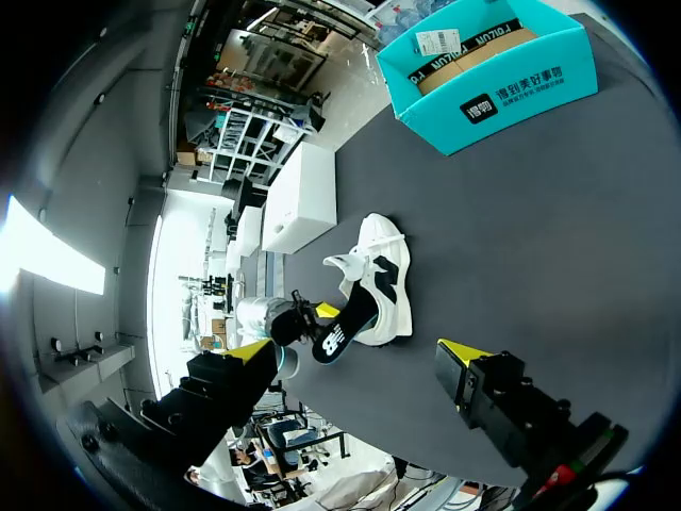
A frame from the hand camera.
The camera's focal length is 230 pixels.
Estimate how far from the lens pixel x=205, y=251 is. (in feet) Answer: 11.0 ft
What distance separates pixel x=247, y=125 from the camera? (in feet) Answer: 8.9 ft
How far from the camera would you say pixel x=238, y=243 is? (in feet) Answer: 5.6 ft
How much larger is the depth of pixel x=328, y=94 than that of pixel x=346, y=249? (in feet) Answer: 7.4 ft
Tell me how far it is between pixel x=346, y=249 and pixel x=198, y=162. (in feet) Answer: 17.0 ft
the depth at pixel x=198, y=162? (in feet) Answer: 12.2 ft
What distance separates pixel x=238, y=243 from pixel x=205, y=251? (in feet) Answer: 7.8 ft
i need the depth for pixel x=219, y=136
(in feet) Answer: 9.4 ft
